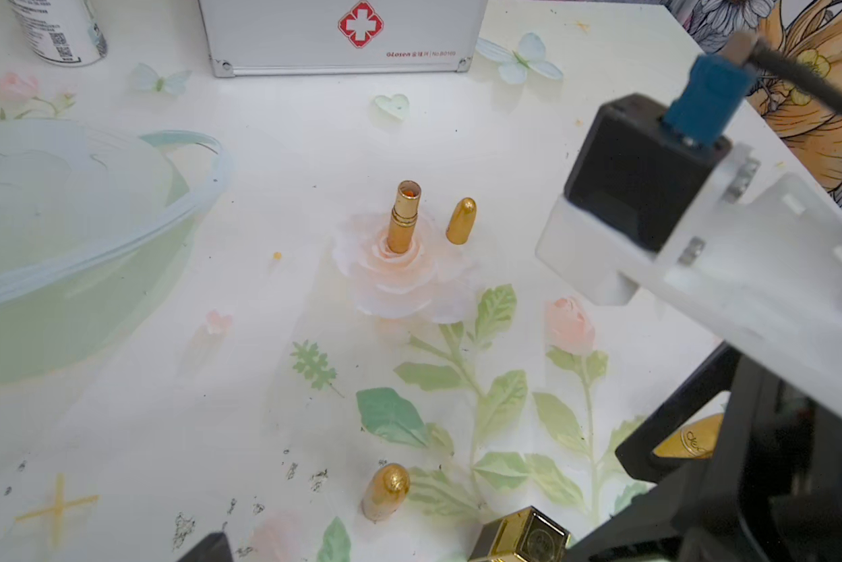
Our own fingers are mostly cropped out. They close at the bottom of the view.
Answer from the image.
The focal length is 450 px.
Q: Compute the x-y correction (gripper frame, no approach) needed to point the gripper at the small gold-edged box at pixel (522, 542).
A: 28 mm to the right, 100 mm down
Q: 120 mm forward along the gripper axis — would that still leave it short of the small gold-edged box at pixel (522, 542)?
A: no
